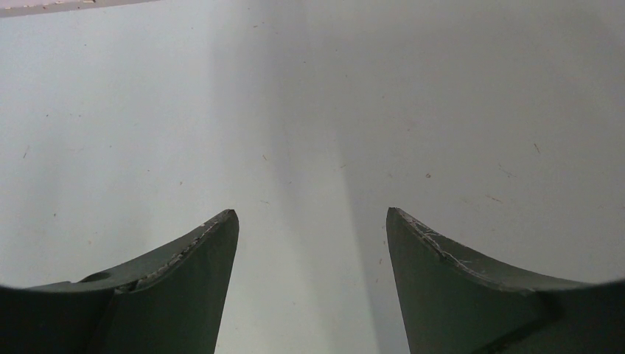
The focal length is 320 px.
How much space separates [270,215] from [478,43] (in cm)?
27.6

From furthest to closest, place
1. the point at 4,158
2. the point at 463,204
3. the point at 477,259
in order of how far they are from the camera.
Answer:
1. the point at 4,158
2. the point at 463,204
3. the point at 477,259

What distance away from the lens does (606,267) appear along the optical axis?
248 mm

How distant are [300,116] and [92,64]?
22.8cm

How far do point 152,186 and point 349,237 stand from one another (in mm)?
177

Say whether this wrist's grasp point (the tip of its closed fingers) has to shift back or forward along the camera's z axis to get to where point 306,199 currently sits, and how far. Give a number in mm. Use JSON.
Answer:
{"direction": "forward", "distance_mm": 123}

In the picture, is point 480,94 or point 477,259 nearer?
point 477,259

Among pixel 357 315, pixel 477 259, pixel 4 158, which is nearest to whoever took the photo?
pixel 477 259

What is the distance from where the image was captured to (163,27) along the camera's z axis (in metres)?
0.343

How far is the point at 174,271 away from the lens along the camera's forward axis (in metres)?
0.083

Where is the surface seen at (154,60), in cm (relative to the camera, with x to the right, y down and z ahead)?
(-16.7, -12.1, 32.7)

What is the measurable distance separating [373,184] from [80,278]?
252 millimetres

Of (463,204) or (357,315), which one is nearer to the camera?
(357,315)

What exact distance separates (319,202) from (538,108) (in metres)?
0.227

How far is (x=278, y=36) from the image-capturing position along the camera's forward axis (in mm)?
335

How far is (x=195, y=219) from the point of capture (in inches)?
10.55

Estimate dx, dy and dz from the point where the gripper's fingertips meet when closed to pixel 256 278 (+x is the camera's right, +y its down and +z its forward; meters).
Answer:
(-0.044, 0.061, 0.102)

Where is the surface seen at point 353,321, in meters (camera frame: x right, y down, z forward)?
(0.029, 0.109, 0.238)

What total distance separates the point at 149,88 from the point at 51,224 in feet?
0.491

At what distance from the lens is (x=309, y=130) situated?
11.63 inches

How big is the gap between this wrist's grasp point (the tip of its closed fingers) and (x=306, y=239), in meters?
0.116

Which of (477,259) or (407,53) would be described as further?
(407,53)

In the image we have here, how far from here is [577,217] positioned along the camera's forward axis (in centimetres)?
26.2

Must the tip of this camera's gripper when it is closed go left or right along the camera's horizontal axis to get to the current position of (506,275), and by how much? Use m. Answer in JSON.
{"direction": "right", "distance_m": 0.044}

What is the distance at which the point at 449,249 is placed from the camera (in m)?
0.093

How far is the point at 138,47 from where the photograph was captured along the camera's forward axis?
0.334m

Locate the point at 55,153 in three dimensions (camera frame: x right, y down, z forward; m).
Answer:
(-0.242, -0.022, 0.293)
